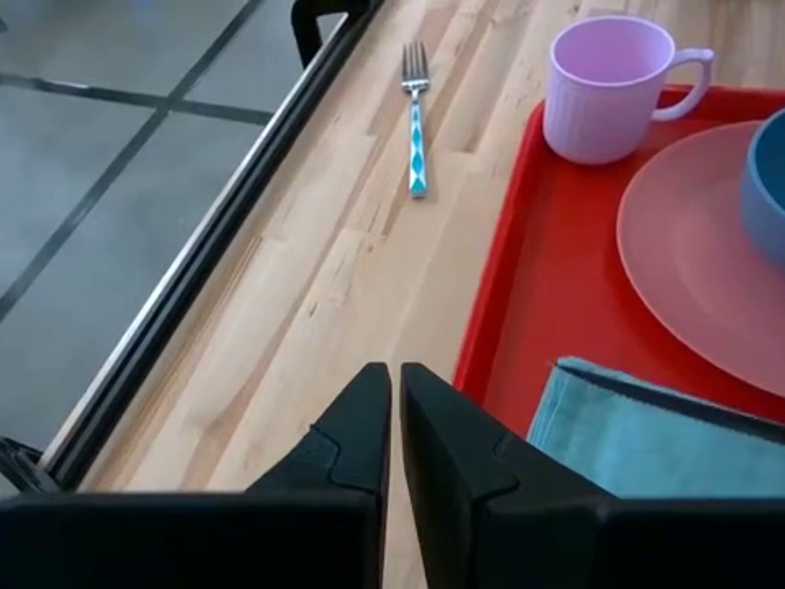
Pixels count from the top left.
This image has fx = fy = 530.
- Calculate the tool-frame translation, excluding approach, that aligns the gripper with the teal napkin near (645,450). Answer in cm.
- 16.9 cm to the right, 14.2 cm down
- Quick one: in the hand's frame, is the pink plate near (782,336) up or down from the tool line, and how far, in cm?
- 8.6 cm down
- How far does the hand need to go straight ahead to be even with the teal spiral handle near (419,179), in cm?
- 39.1 cm
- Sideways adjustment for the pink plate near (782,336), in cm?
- 27.4 cm to the right
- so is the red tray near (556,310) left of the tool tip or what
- Nope
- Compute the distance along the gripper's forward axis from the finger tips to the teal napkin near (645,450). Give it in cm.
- 17.5 cm
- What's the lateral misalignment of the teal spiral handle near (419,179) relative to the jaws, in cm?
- 4.9 cm to the right
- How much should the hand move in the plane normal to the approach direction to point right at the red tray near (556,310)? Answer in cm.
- 14.1 cm to the right, 8.6 cm down
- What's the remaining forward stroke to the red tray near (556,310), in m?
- 0.270 m
